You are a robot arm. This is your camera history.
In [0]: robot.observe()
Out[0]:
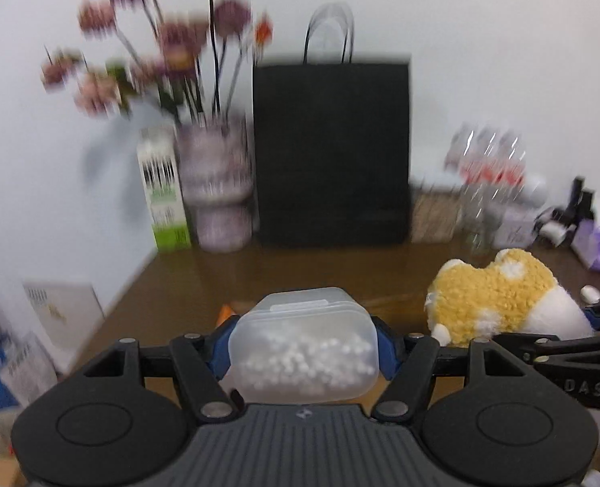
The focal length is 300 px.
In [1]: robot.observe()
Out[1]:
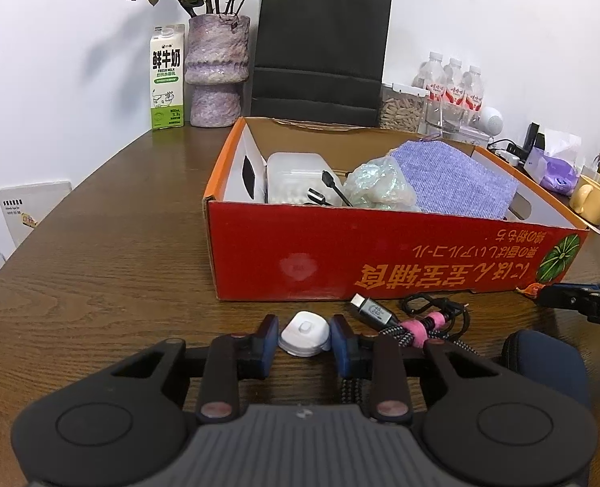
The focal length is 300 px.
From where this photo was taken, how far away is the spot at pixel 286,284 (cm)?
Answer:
About 18.2 cm.
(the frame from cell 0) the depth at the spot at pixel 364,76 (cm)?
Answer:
About 41.5 cm.
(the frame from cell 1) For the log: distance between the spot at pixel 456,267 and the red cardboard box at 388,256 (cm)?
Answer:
About 5.7 cm.
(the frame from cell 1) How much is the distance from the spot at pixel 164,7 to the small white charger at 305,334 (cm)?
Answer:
About 76.0 cm.
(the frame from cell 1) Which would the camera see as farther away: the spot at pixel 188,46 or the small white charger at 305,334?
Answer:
The spot at pixel 188,46.
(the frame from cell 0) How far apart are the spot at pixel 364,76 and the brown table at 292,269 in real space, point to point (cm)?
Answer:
About 33.2 cm.
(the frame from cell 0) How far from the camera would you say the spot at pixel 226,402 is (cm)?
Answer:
About 6.2 cm.
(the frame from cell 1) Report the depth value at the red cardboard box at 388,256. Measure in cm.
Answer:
About 17.3 cm.
